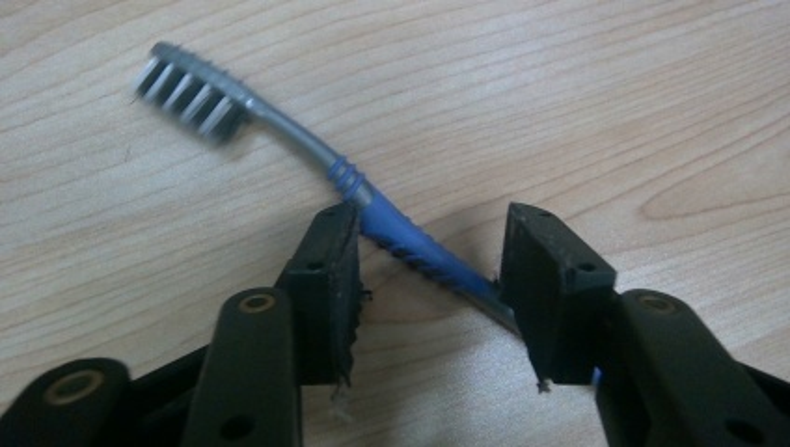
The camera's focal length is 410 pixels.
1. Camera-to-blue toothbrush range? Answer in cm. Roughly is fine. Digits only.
11
